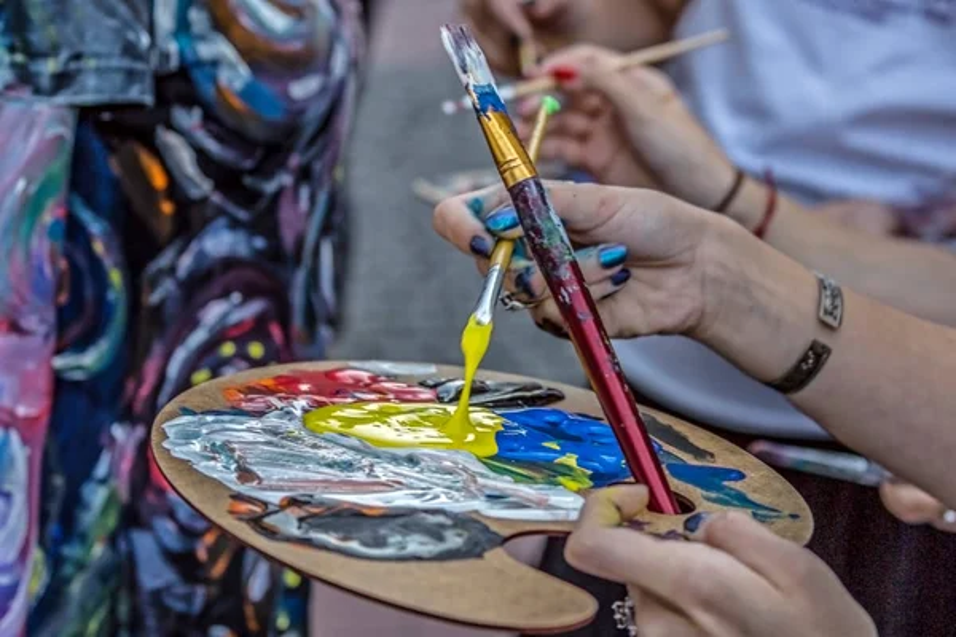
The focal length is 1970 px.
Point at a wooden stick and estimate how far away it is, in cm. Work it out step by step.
Location: (623, 64)
Endpoints: (442, 109), (728, 32)
Size in pixels = sqrt((728 - 442)^2 + (109 - 32)^2) = 296 px
True size: about 16.0 cm
Depth = focal length * true size / size in pixels = 1970 * 16.0 / 296 = 106.5 cm
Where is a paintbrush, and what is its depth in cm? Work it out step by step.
Location: (556, 265)
Endpoints: (451, 26), (671, 513)
Size in pixels = sqrt((671 - 451)^2 + (513 - 26)^2) = 534 px
True size: about 18.4 cm
Depth = focal length * true size / size in pixels = 1970 * 18.4 / 534 = 67.9 cm
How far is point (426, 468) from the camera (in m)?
0.662
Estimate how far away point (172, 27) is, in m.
0.799
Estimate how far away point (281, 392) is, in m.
0.715
